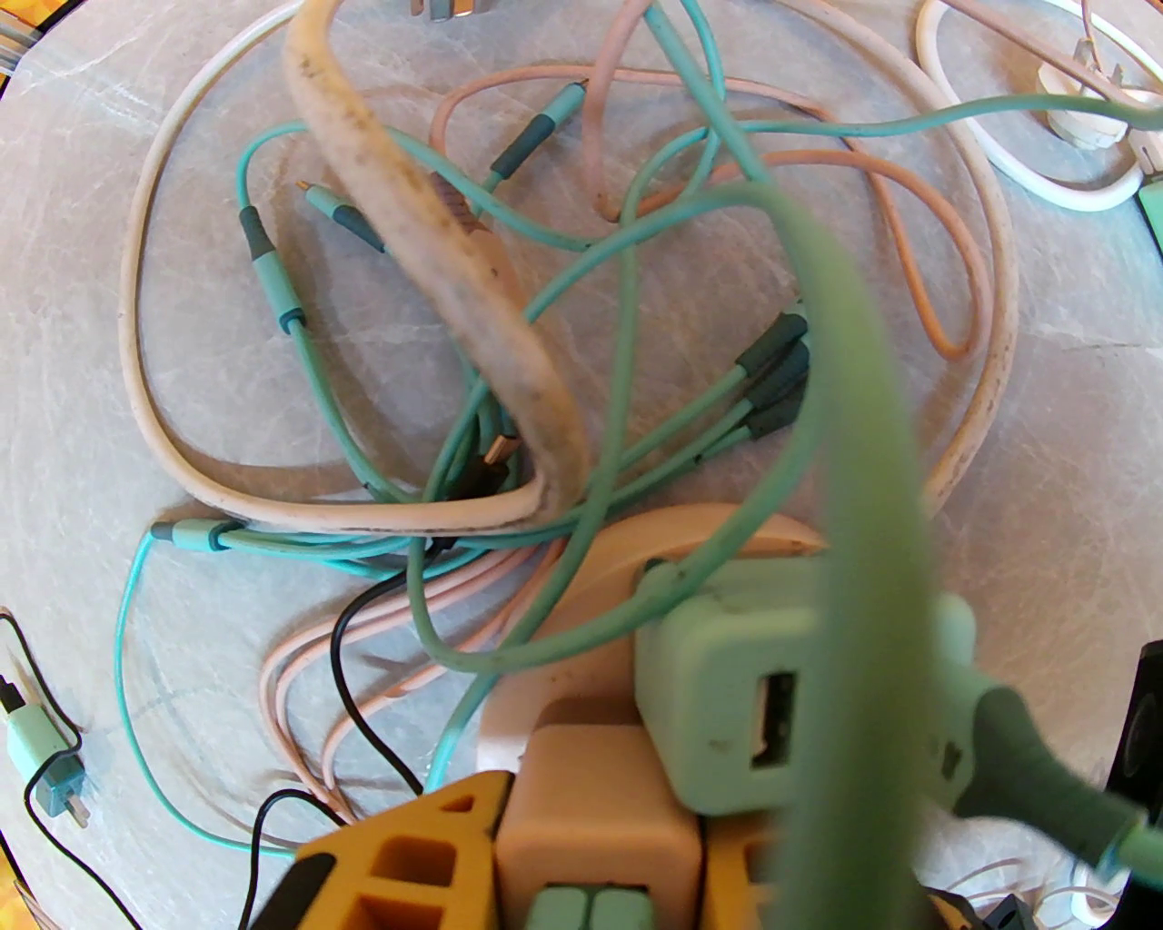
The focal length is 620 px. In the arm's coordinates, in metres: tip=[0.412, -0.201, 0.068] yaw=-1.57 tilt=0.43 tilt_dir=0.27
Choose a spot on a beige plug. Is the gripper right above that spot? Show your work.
Beige plug: at (583, 780)
Where the gripper would land: (548, 768)
Offset right in the picture: about 0.007 m
Offset up in the picture: about 0.008 m
Picture right, in the arm's axes = (cos(yaw), sin(yaw)) = (cos(-1.57), sin(-1.57)) = (0.001, -1.000)
Picture up, in the arm's axes = (-sin(yaw), cos(yaw)) = (1.000, 0.001)
Move = offset right * picture right + offset up * picture up = 0.007 * (0.001, -1.000) + 0.008 * (1.000, 0.001) = (0.008, -0.007) m
Goal = tip + move = (0.412, -0.201) + (0.008, -0.007) = (0.420, -0.208) m
Distance to move = sqrt(0.008^2 + (-0.007)^2) = 0.011 m
Lined up (within 0.02 m)? 0.011 < 0.02, so yes
